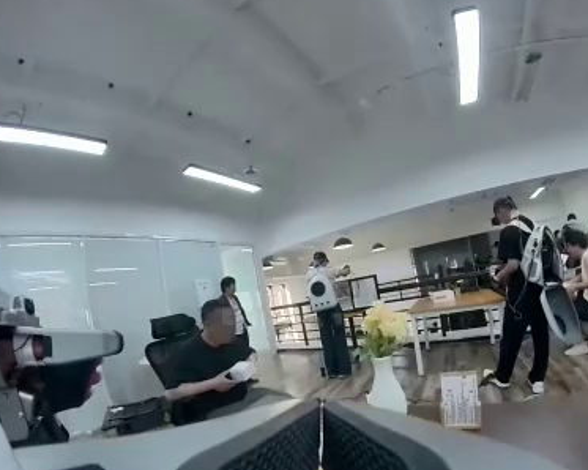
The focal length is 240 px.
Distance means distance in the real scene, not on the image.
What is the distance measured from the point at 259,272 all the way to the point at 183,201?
201.4 centimetres

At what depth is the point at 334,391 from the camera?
221.2 cm

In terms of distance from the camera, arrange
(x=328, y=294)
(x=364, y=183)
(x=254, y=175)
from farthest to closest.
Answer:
(x=254, y=175)
(x=364, y=183)
(x=328, y=294)

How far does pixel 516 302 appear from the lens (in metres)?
1.357

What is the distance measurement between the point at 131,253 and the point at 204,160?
72.61 inches

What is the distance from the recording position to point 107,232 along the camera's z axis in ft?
9.893

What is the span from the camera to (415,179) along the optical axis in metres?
3.440

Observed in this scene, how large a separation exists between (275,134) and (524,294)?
3808 millimetres

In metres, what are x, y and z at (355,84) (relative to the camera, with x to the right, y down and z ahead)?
(0.750, -2.027, 2.971)

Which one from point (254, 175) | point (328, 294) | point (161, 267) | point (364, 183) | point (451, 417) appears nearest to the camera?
point (451, 417)

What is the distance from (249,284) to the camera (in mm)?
4715

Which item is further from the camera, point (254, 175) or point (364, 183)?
point (254, 175)

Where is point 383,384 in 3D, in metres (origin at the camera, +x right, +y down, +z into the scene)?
(0.228, 0.380, 0.507)

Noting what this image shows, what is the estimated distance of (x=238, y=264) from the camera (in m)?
4.677

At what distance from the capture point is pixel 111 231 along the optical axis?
3.061m

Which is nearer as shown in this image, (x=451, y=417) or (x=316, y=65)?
(x=451, y=417)

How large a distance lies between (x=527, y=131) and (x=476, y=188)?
1208 mm

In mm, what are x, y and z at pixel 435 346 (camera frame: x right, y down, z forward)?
(2065, 1564, 2839)

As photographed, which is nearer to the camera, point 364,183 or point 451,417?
point 451,417

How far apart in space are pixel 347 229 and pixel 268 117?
2206 millimetres

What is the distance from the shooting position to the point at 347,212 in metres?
4.096

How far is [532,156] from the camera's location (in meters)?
2.409

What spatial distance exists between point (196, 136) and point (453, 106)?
3853mm
